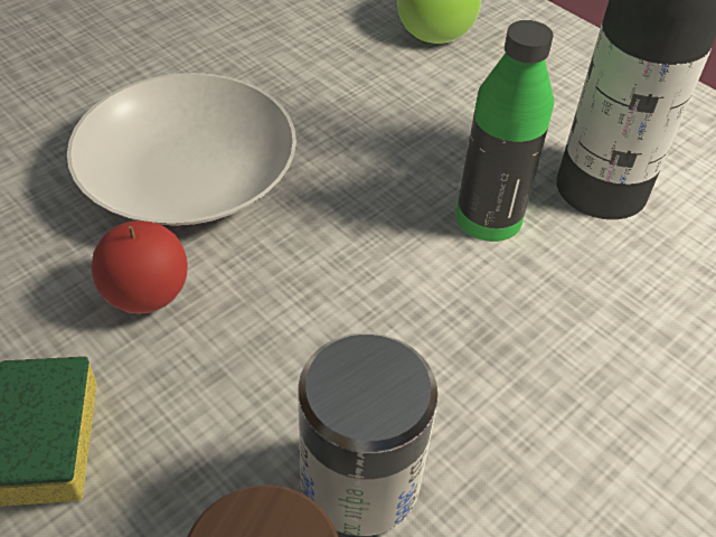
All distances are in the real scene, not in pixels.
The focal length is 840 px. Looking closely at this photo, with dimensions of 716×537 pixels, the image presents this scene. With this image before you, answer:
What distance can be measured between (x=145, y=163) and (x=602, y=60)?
369mm

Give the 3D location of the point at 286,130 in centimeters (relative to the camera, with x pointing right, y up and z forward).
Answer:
(-5.9, 11.4, 69.6)

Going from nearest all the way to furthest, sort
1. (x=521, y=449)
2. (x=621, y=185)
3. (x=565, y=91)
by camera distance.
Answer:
(x=521, y=449) < (x=621, y=185) < (x=565, y=91)

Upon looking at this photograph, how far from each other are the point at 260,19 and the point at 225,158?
21.4 cm

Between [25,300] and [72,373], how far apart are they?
0.107 m

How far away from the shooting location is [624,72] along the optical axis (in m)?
0.587

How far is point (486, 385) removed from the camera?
57.7 centimetres

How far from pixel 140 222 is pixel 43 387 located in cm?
13.2

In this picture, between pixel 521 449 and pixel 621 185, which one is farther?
pixel 621 185

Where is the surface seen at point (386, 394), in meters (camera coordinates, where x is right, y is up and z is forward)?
(0.015, -0.066, 0.440)

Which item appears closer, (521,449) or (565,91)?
(521,449)

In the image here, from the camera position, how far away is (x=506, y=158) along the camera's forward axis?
1.965ft

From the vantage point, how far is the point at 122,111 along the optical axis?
0.717 m

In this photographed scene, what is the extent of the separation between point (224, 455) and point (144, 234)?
16.0 cm

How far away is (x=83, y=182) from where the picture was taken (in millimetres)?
647

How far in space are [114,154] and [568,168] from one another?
372mm

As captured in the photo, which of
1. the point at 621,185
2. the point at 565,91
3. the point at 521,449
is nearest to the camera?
the point at 521,449

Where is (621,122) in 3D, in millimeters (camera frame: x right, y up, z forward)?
(191, 106, 614)

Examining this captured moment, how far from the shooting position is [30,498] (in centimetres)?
50.0

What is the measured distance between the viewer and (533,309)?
2.040 feet

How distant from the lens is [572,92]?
793 millimetres

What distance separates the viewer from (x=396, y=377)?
0.447m
